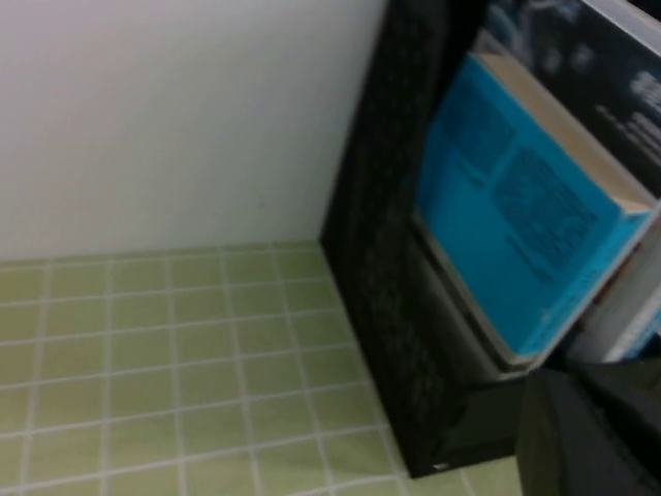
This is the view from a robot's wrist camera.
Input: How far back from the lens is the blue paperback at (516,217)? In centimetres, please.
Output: 37.0 cm.
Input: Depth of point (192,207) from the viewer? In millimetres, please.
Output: 575 mm.
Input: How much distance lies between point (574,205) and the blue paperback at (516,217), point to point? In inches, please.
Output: 1.8 in.
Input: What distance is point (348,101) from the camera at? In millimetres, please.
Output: 541 mm.
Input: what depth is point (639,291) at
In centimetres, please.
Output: 37.7 cm.
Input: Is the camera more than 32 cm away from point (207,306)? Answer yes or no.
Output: Yes.
